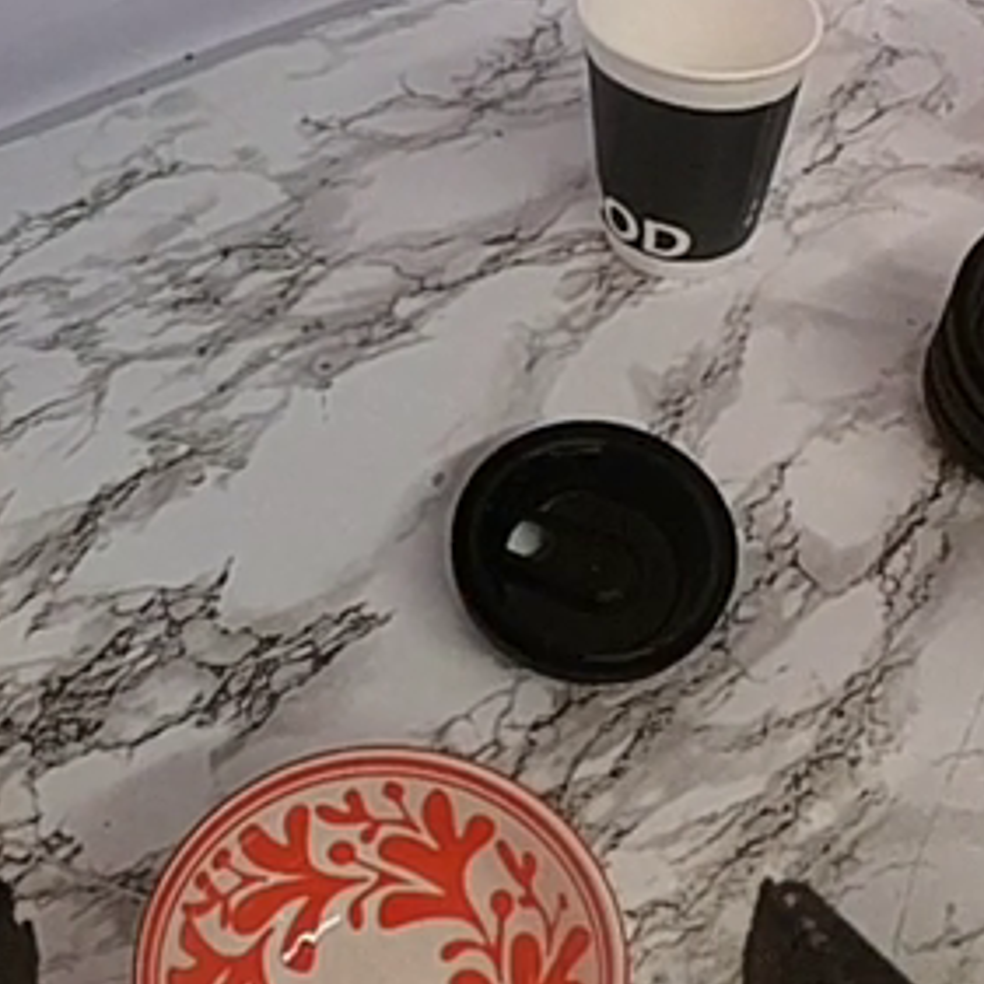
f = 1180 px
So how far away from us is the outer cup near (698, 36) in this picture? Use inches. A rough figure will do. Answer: 16 in
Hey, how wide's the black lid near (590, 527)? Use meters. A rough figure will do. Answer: 0.09 m
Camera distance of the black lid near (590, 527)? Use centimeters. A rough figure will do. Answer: 37 cm
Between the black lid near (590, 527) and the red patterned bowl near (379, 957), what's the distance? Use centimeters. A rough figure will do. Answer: 15 cm
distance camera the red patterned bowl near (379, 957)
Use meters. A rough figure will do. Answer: 0.29 m
